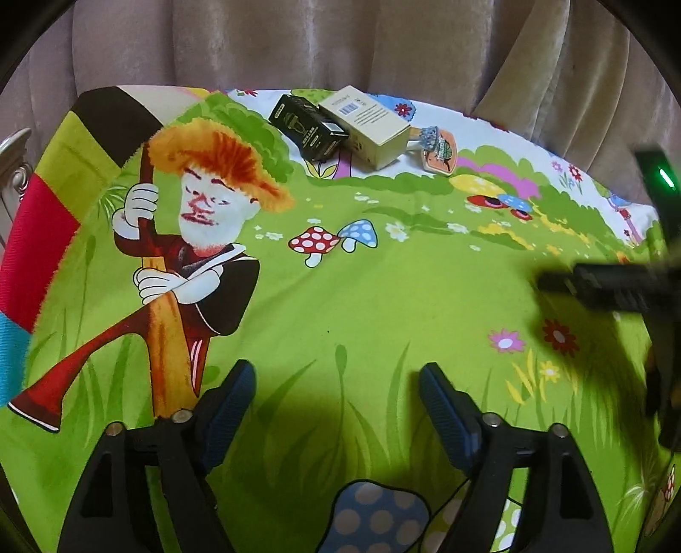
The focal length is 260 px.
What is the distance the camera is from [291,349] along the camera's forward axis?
0.420 feet

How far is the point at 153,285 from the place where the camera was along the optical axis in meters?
0.126

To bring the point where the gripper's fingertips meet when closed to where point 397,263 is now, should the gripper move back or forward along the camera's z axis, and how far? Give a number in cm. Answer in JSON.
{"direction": "forward", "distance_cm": 4.0}

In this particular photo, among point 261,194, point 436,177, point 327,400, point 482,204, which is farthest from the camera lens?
point 436,177

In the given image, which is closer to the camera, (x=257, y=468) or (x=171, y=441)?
(x=171, y=441)

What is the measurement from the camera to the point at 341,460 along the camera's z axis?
0.095 meters

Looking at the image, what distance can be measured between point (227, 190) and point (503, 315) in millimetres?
214

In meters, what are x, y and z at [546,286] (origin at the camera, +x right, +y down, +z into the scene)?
(0.163, -0.005, 0.155)

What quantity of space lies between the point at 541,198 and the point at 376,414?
0.386m

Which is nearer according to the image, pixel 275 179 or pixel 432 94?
pixel 275 179

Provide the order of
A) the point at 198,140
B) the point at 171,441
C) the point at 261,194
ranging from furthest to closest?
the point at 261,194 > the point at 198,140 > the point at 171,441

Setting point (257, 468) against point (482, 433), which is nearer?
point (482, 433)

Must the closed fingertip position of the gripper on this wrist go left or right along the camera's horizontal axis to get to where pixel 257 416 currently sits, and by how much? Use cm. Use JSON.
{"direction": "left", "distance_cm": 3.5}

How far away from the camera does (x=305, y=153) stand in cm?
24.7

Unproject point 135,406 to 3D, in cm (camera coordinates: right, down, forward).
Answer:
(-8.9, 5.0, 8.3)

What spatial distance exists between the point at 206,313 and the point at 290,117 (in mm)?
226

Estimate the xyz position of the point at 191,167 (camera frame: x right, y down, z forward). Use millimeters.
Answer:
(-100, -88, 146)

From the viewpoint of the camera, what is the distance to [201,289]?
126mm

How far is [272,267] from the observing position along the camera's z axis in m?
0.162

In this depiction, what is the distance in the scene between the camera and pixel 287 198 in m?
0.217

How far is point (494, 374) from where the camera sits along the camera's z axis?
12.0cm

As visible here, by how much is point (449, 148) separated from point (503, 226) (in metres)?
0.130

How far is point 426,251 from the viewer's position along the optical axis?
0.596 feet

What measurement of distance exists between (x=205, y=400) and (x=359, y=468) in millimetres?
68

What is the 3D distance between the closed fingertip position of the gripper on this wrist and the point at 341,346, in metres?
0.008

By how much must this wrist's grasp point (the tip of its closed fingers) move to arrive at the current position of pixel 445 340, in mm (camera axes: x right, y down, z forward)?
(61, -9, 4)

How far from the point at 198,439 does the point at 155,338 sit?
0.060 m
